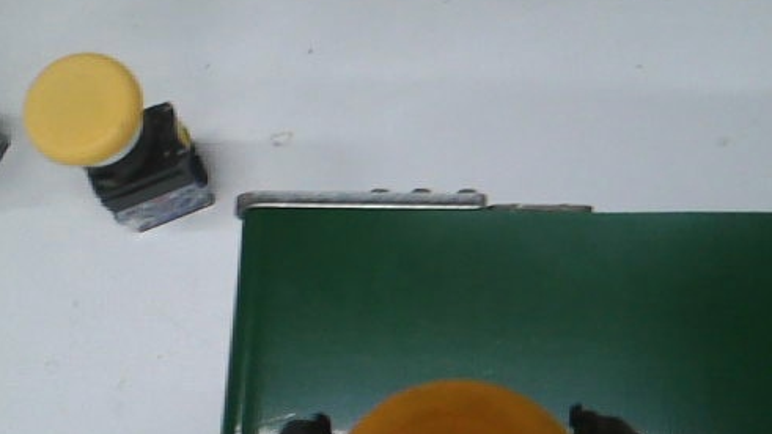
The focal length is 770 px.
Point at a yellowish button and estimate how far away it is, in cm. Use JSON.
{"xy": [85, 101], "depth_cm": 24.8}
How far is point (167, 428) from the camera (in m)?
0.299
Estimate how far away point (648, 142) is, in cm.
31.6
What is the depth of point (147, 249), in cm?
31.5
